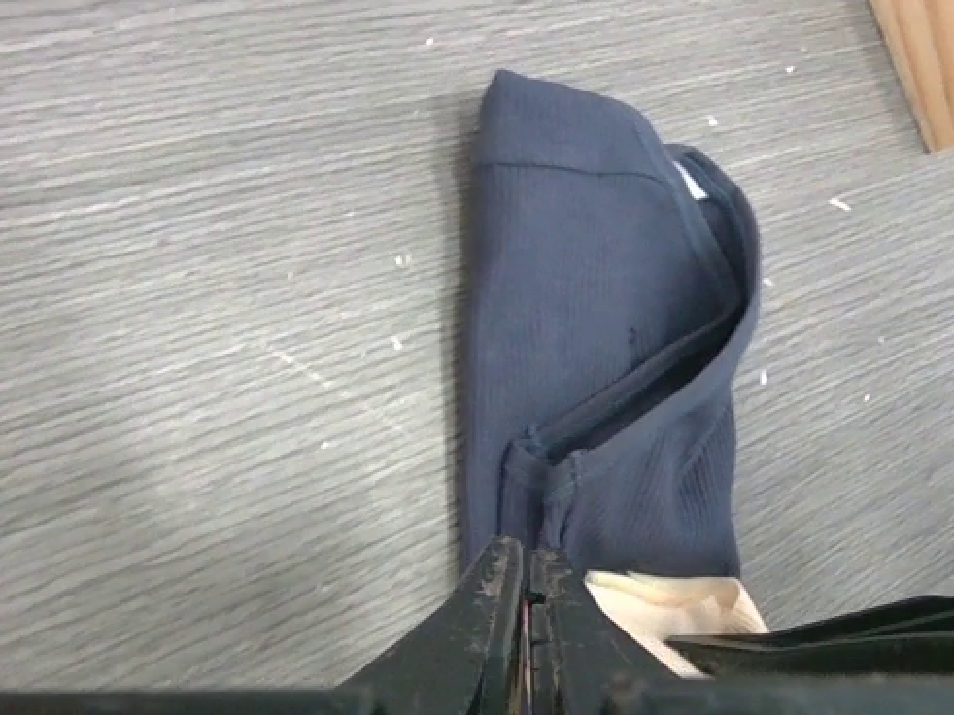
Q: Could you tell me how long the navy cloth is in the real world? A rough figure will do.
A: approximately 0.13 meters
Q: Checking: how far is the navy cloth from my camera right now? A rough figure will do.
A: approximately 0.25 meters
